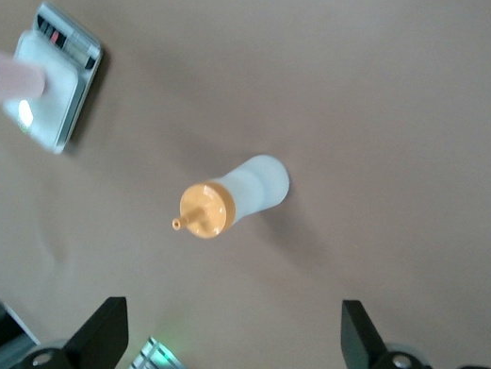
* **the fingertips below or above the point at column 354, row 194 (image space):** Below.
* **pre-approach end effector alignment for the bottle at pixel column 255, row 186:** Right by 0.7 cm, up by 1.8 cm.
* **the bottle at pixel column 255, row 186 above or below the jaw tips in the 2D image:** Above.
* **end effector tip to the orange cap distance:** 18.6 cm.
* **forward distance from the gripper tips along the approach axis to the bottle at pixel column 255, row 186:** 24.5 cm.
